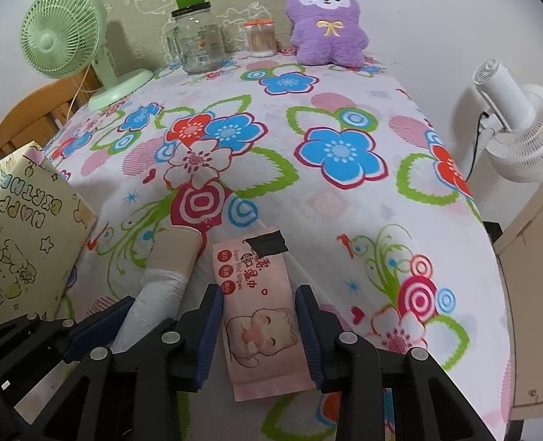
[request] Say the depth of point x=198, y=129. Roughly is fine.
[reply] 24 cm
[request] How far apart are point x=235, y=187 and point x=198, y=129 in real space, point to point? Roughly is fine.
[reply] 11 cm
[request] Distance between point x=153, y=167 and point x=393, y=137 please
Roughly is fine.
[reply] 24 cm
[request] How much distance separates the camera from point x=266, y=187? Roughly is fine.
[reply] 18 cm
